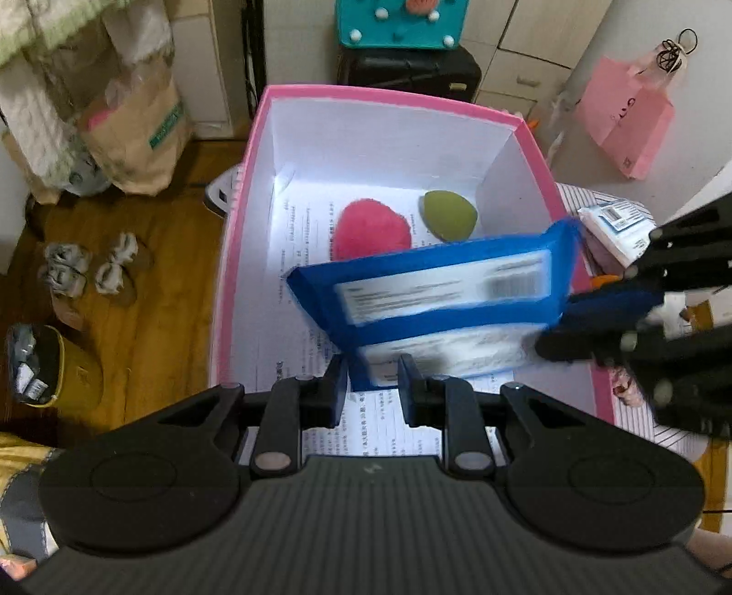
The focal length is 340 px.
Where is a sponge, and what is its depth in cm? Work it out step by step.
Pixel: (367, 230)
Edge pixels: (333, 232), (406, 221)
Span in the image = √((406 - 333)² + (232 - 221)²) = 74 px
Real span ≈ 5.8 cm
Depth = focal length × real span / span in the image = 340 × 5.8 / 74 = 26.6 cm
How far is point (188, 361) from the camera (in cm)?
83.3
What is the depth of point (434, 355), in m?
0.162
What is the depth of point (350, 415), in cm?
22.8
